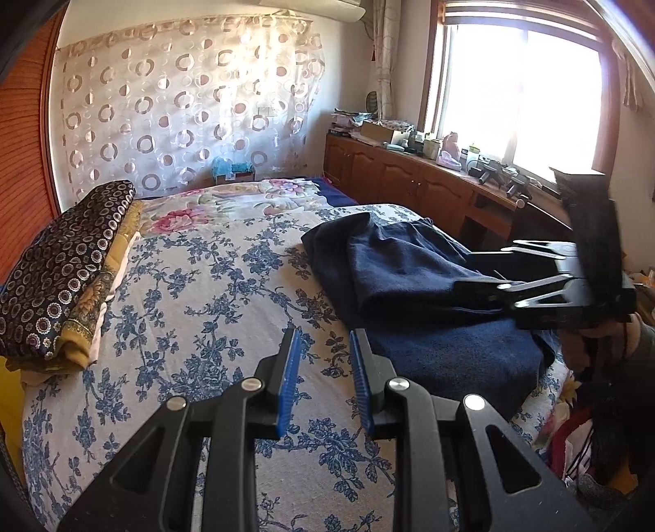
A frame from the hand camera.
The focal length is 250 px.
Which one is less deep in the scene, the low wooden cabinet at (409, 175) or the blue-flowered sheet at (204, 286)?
blue-flowered sheet
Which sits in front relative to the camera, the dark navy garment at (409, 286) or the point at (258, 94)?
dark navy garment at (409, 286)
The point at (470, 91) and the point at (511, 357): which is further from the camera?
point at (470, 91)
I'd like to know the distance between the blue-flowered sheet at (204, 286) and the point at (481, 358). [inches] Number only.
11.5
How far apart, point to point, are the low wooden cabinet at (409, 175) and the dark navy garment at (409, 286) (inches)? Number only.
57.0
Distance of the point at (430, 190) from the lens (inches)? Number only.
53.1
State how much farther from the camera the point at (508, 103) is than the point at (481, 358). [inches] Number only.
34.5
